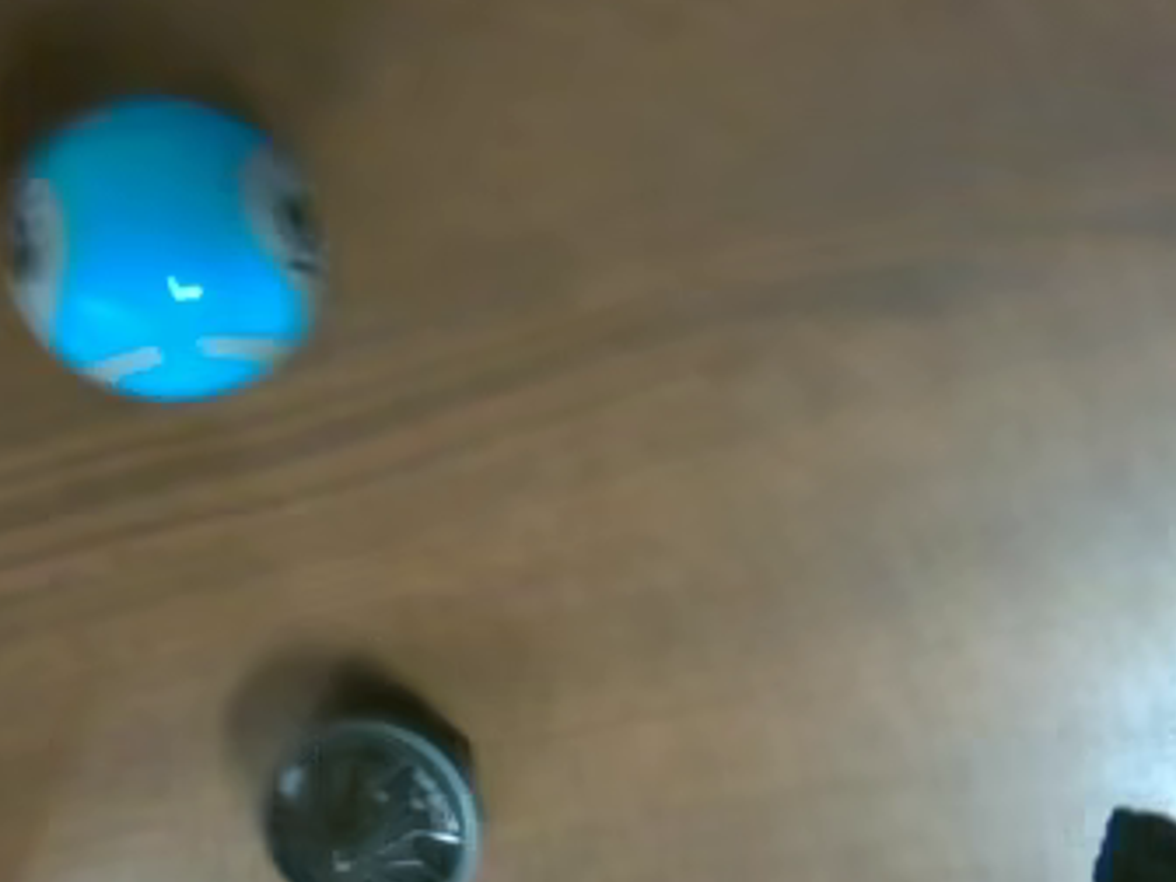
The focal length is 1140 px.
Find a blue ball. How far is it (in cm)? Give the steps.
Position in the image: (166, 239)
Edges: (168, 99), (168, 400)
Apparent span = 400 - 99 = 301 px
Real span ≈ 5.8 cm
Depth = focal length * real span / apparent span = 1140 * 5.8 / 301 = 22.0 cm
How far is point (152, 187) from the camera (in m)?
0.209
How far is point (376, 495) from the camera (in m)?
0.271
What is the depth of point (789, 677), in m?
0.263
